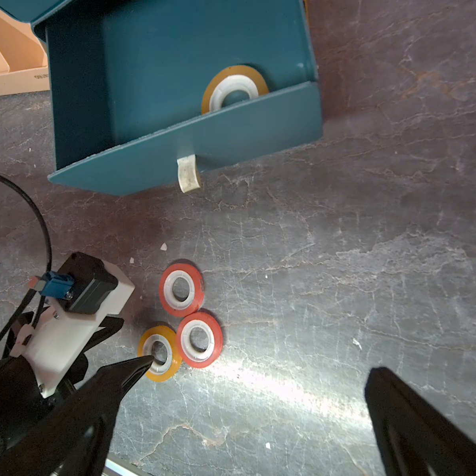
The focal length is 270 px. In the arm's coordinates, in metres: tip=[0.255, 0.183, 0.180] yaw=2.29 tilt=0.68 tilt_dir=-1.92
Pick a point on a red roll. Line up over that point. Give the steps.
Red roll: pixel (202, 321)
Where the gripper would land: (305, 313)
Gap right in the picture ~ -0.105 m
Gap up in the picture ~ -0.013 m
Picture right, in the arm's axes = (cos(yaw), sin(yaw)) = (cos(2.29), sin(2.29)) = (-0.659, 0.752)
Picture up, in the arm's axes = (-sin(yaw), cos(yaw)) = (-0.752, -0.659)
Move = gap right * picture right + gap up * picture up = -0.105 * (-0.659, 0.752) + (-0.013) * (-0.752, -0.659) = (0.079, -0.070) m
Target = tip + move = (0.255, 0.183) + (0.079, -0.070) = (0.334, 0.113) m
Distance to move = sqrt(0.079**2 + (-0.070)**2) = 0.106 m
Lined up before moving (within 0.02 m)? 0.106 >= 0.02, so no
